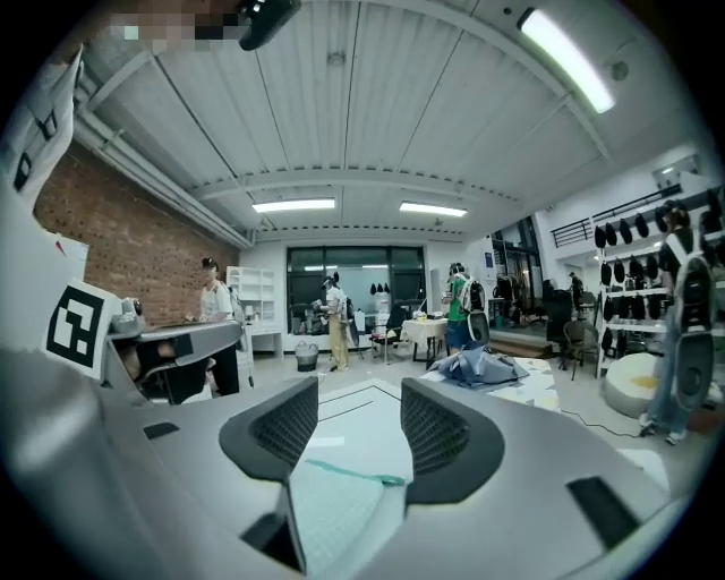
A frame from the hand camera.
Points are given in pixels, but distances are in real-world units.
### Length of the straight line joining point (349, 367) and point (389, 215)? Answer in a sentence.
The segment joining point (349, 367) and point (389, 215) has a length of 9.8 feet.

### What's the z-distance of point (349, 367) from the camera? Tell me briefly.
Along the camera's viewing axis, point (349, 367) is 9.1 feet out.

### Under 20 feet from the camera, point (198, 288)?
Yes

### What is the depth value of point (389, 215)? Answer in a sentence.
The estimated depth of point (389, 215) from the camera is 10.8 feet.

